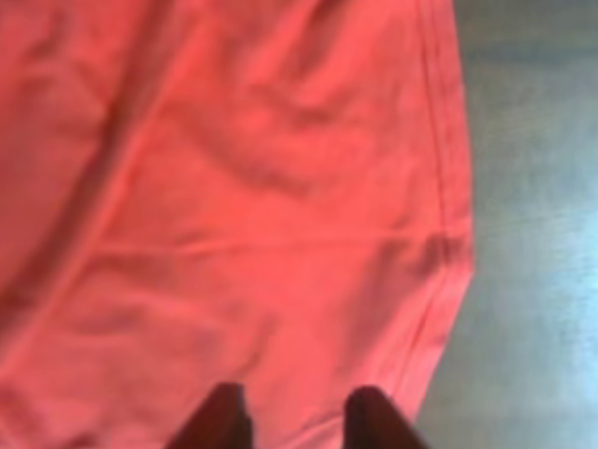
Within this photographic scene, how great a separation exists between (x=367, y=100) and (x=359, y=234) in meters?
0.065

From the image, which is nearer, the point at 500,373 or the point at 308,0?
the point at 308,0

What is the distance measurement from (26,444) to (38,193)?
17.4 cm

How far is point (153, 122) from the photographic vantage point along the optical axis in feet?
0.965

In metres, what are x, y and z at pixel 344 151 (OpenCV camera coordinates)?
(0.021, -0.033, 0.290)

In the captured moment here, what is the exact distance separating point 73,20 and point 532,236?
0.233m

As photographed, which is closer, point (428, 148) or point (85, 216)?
point (428, 148)

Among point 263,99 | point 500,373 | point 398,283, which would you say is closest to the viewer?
point 263,99

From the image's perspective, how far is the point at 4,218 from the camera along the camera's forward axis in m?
0.325

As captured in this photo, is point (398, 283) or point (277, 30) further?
point (398, 283)

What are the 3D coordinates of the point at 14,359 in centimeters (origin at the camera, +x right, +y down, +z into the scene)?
(-16.3, 7.7, 36.8)

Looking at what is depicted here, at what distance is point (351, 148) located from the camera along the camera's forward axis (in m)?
0.289

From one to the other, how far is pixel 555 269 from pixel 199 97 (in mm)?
188

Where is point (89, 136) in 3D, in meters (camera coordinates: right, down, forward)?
(-0.100, -0.042, 0.300)

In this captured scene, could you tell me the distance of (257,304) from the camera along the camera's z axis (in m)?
0.328

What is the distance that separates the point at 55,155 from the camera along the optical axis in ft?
1.005

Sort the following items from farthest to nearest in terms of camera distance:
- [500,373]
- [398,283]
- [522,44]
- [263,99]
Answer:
[500,373]
[398,283]
[263,99]
[522,44]

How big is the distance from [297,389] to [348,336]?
0.042m

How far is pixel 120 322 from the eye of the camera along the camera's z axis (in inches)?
13.59

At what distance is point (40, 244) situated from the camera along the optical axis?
328 mm

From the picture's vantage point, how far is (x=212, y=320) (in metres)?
0.335

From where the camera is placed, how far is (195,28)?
0.275m

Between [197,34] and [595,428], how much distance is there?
0.290 metres
